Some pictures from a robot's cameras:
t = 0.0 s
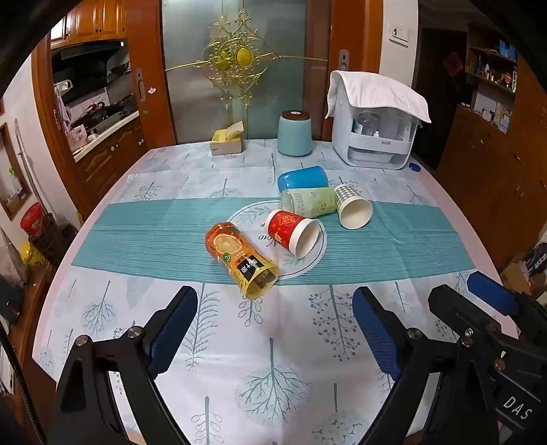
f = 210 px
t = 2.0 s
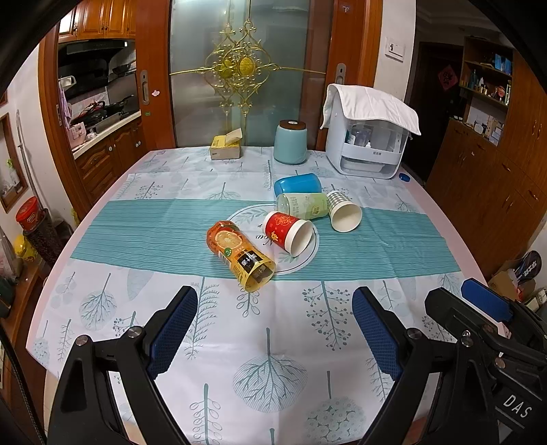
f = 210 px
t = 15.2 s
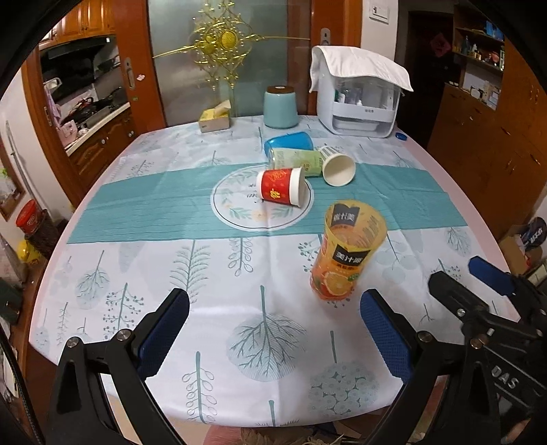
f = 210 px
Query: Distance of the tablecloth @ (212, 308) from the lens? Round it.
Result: In camera coordinates, the tablecloth @ (212, 308) has a depth of 26 centimeters.
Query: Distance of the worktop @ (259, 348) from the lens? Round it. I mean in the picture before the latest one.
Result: The camera sees the worktop @ (259, 348) at a depth of 27 centimeters.
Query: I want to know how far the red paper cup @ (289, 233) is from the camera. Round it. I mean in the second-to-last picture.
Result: The depth at the red paper cup @ (289, 233) is 36 centimeters.
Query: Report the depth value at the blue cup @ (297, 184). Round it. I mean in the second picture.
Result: From where the picture was taken, the blue cup @ (297, 184) is about 48 centimeters away.
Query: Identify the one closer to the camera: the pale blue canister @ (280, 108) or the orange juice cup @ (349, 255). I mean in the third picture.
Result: Looking at the pale blue canister @ (280, 108) and the orange juice cup @ (349, 255), the camera sits closer to the orange juice cup.
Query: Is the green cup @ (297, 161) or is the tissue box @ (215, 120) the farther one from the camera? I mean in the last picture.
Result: When the green cup @ (297, 161) and the tissue box @ (215, 120) are compared by camera distance, the farther is the tissue box.
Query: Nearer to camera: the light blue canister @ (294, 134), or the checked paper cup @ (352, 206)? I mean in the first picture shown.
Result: Between the light blue canister @ (294, 134) and the checked paper cup @ (352, 206), the lens is nearest to the checked paper cup.
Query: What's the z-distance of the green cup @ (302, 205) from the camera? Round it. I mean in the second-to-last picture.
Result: The image puts the green cup @ (302, 205) at a depth of 42 centimeters.
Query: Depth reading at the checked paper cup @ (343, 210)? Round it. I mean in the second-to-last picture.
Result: The distance between the camera and the checked paper cup @ (343, 210) comes out to 44 centimeters.
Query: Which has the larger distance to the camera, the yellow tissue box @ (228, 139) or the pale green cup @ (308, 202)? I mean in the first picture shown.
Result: Of the yellow tissue box @ (228, 139) and the pale green cup @ (308, 202), the one sitting further away is the yellow tissue box.
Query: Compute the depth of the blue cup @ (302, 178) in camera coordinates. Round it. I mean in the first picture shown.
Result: Judging by eye, the blue cup @ (302, 178) is 45 centimeters from the camera.
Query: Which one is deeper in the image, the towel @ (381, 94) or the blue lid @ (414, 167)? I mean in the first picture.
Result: Of the pair the blue lid @ (414, 167) and the towel @ (381, 94), the one farther out is the blue lid.
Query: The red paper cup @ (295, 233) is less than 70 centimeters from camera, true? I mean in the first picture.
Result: yep
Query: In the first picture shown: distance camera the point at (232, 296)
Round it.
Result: The point at (232, 296) is at a depth of 31 centimeters.
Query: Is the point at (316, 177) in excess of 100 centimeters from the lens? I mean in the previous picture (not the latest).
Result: nope
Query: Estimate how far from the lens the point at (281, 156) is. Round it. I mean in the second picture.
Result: From the lens, the point at (281, 156) is about 66 centimeters away.
